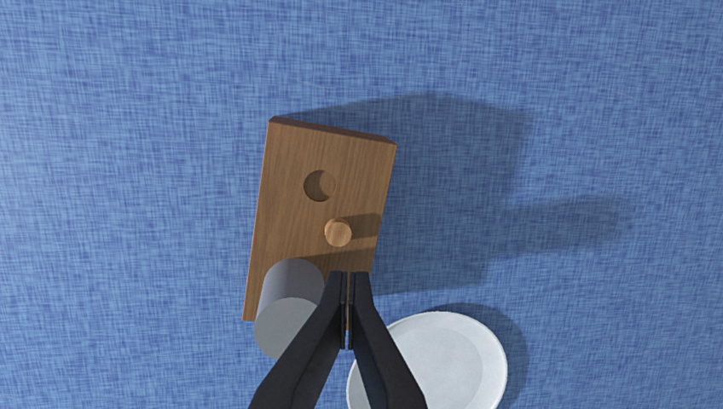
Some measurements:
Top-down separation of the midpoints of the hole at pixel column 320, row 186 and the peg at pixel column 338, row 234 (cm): 3 cm
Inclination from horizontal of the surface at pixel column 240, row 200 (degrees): 0°
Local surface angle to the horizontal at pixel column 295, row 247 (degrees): 0°
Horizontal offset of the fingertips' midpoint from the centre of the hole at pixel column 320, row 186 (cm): 2 cm
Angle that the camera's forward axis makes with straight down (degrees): 18°
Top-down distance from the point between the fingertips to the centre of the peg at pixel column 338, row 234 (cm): 1 cm
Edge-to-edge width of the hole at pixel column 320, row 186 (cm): 2 cm
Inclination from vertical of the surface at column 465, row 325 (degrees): 71°
